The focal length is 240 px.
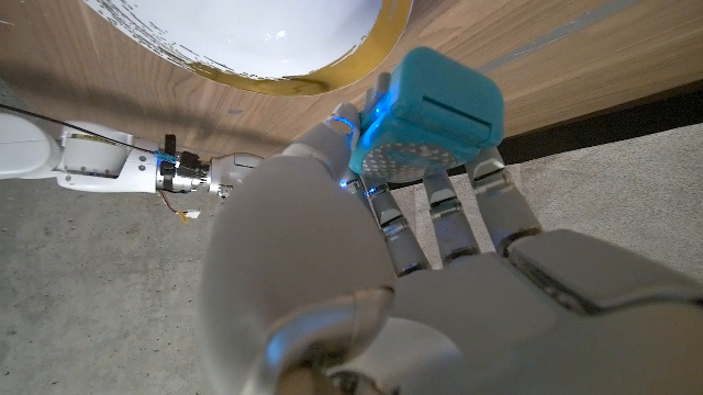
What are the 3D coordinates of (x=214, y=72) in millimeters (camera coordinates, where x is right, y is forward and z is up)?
(-159, 280, 145)

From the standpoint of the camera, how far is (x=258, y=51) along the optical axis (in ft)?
0.848

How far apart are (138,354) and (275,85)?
78.4 centimetres

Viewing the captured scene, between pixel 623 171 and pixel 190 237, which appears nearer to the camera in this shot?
pixel 623 171

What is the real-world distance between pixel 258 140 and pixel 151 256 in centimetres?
47.9

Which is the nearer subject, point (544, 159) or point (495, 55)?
point (495, 55)

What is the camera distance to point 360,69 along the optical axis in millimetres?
268

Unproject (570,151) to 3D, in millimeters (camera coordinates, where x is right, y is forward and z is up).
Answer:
(341, 380, 83)

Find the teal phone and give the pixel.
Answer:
(433, 115)

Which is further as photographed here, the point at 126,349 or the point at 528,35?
the point at 126,349

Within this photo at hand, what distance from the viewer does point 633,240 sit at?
0.325 m

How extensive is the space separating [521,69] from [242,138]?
1.618ft

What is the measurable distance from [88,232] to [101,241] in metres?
0.034

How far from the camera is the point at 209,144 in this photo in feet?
1.798

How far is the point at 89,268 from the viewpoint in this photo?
0.615 meters

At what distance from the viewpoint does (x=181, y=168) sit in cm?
40.7

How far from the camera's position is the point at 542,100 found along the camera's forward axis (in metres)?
0.354

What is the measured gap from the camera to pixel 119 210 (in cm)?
65.9
